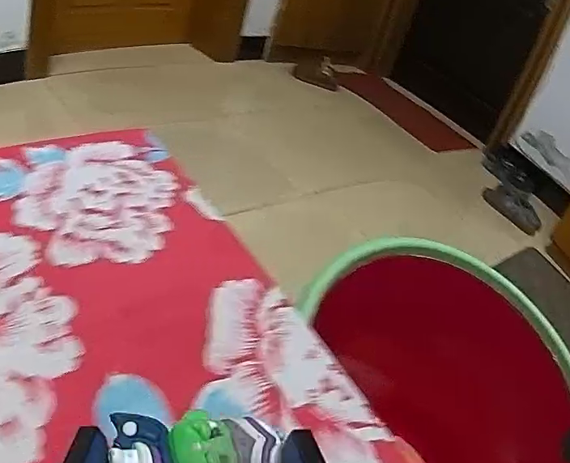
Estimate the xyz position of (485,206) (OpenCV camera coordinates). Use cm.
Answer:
(79.9, -12.0, 187.3)

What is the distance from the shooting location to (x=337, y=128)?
6.440 ft

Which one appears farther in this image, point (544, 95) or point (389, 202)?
point (544, 95)

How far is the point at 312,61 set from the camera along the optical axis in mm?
2438

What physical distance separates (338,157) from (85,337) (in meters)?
1.586

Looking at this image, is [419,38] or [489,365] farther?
[419,38]

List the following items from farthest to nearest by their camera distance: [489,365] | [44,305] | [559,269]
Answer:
[559,269], [489,365], [44,305]

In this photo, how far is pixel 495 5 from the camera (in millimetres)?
2243

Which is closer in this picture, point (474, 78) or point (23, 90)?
point (23, 90)

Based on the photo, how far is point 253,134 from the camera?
66.64 inches

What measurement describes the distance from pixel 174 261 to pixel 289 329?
0.253ft

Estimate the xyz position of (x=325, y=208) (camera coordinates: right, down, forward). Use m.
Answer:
(0.117, -0.068, 1.452)

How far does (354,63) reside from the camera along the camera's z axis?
2769 mm

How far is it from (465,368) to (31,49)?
1.749m

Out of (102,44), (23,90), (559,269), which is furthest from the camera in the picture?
(102,44)

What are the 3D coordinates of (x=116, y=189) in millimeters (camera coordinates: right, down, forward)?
(-112, -31, 322)

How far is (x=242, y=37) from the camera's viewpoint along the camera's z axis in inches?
87.56

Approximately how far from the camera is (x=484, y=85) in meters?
2.416

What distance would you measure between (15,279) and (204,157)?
1276 millimetres

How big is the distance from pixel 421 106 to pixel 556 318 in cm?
152.3

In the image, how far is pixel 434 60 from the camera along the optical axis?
2618 mm

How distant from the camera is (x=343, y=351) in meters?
0.434

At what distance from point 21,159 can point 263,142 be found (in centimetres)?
137.2
